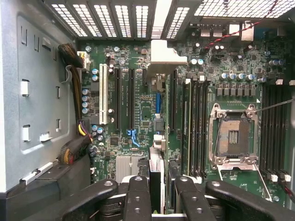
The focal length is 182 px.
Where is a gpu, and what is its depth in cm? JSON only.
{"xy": [156, 177], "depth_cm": 12.7}
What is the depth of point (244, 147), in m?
0.28
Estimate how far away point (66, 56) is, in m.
0.20
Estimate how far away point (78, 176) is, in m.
0.21
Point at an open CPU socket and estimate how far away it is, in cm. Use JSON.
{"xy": [233, 135], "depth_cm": 27.8}
